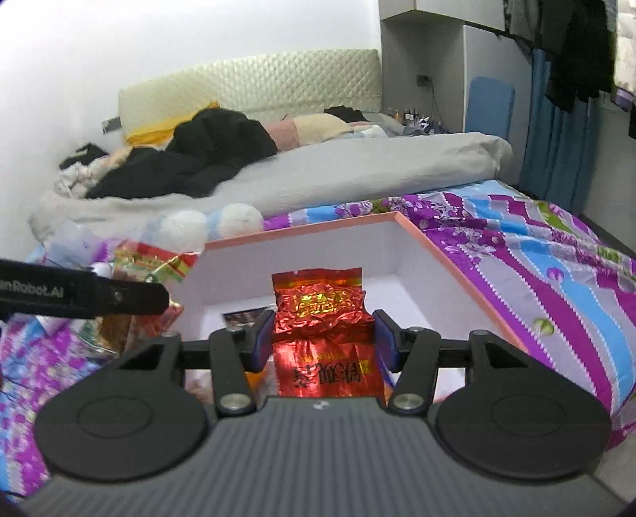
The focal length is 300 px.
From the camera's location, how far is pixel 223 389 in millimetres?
61

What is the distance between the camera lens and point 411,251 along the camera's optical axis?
413 millimetres

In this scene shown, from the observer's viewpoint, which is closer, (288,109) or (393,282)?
(393,282)

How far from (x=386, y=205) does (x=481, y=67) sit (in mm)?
1650

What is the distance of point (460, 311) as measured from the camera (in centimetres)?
30.3

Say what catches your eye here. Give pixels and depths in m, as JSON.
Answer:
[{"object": "bed", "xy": [536, 254], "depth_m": 0.484}, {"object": "dark wrapper", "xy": [244, 316], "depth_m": 0.362}, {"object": "red foil packet", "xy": [322, 318], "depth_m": 0.133}]

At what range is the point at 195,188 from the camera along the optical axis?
2.487 ft

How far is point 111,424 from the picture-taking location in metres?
0.040

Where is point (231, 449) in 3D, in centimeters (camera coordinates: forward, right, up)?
(4.2, -1.6, -3.6)

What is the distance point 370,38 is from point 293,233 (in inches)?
78.37

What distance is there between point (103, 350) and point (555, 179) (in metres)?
2.593

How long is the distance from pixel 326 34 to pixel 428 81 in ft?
2.702

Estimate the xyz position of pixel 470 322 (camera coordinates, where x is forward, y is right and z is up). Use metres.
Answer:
(0.287, 0.161, -0.083)

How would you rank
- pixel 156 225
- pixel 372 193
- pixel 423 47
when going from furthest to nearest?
pixel 423 47
pixel 372 193
pixel 156 225

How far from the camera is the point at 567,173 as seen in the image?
1587 mm

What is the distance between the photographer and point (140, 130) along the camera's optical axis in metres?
1.533

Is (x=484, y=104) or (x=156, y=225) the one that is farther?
(x=484, y=104)

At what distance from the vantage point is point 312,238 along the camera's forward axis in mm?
438
